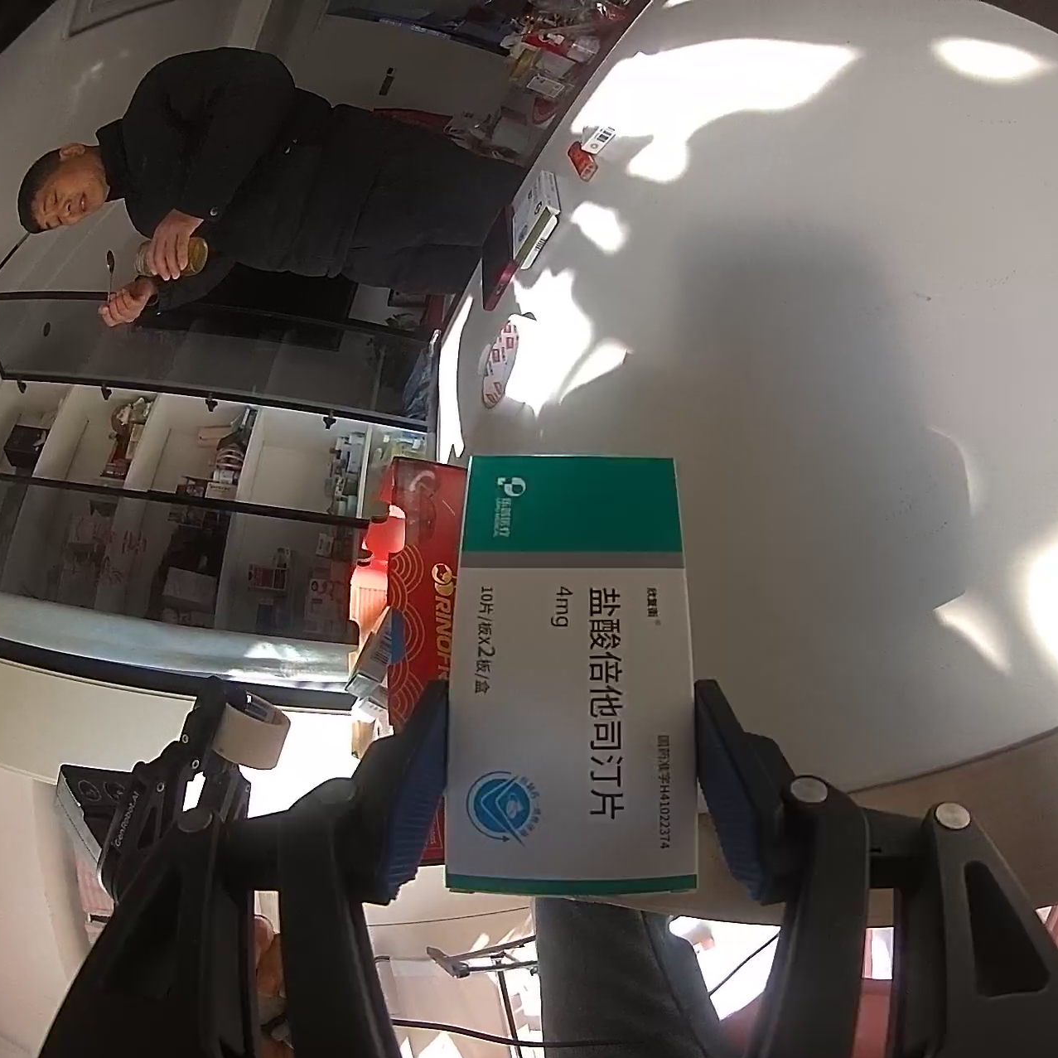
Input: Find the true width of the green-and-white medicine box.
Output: It's about 0.059 metres across.
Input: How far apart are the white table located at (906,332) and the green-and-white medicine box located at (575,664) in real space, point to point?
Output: Looks like 0.143 metres.
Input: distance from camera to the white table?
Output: Depth: 0.125 metres.
